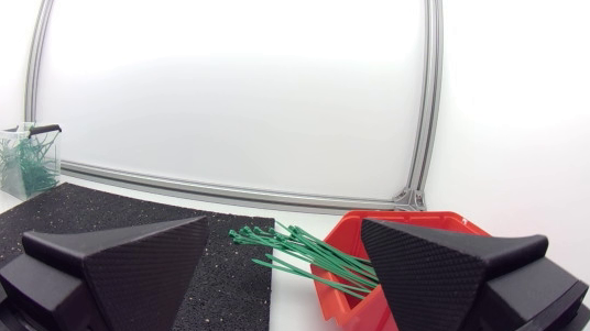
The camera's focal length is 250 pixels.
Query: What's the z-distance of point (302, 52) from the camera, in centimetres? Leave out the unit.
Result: 57.1
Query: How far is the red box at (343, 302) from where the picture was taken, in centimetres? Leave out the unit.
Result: 22.4
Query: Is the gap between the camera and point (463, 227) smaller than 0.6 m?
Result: yes
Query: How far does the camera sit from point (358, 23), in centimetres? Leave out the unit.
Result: 55.7
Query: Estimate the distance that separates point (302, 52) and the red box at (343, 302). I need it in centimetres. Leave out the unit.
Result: 54.3
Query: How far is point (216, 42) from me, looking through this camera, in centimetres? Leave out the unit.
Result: 55.2
